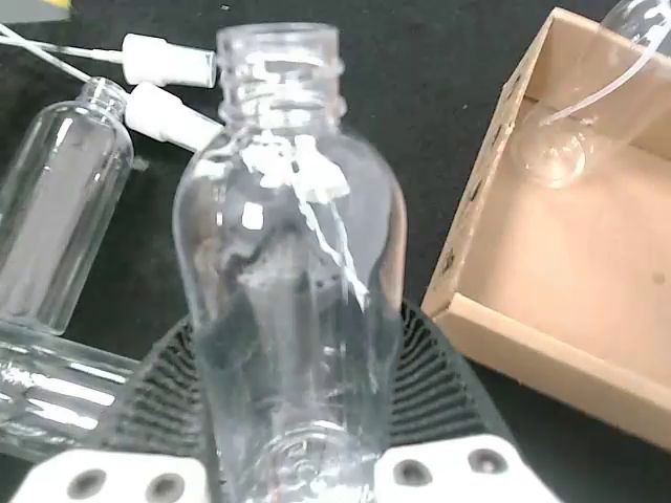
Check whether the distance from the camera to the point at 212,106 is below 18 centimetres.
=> No.
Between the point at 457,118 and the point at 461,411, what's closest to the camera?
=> point at 461,411
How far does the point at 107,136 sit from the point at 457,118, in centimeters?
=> 16.7
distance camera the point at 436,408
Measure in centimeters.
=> 11.9
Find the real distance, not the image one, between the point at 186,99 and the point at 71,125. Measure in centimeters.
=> 6.0
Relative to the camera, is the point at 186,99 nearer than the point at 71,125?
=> No.
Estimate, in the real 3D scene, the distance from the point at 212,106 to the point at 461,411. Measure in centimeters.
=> 19.0
